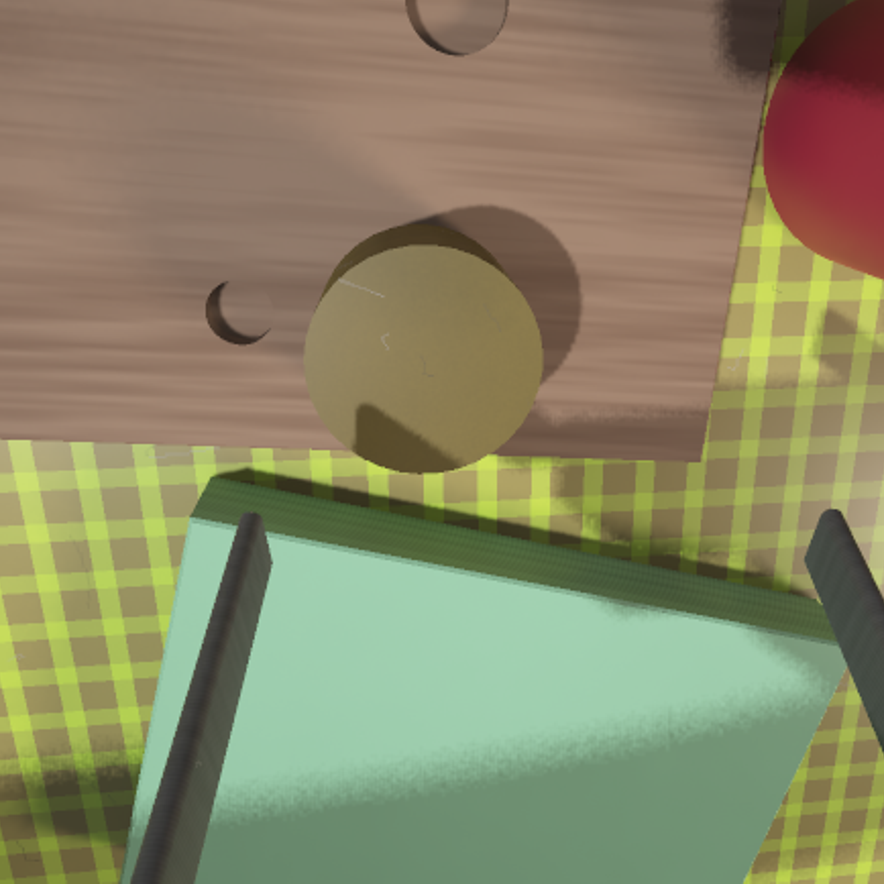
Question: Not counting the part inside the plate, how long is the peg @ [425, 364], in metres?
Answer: Approx. 0.030 meters

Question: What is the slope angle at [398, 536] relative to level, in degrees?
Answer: Approx. 90°

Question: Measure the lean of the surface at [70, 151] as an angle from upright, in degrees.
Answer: Approx. 90°

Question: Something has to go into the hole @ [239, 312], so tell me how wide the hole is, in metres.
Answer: Approx. 0.014 meters

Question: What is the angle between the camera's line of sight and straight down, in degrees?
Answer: Approx. 22°

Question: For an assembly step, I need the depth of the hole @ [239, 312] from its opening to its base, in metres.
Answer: Approx. 0.005 meters

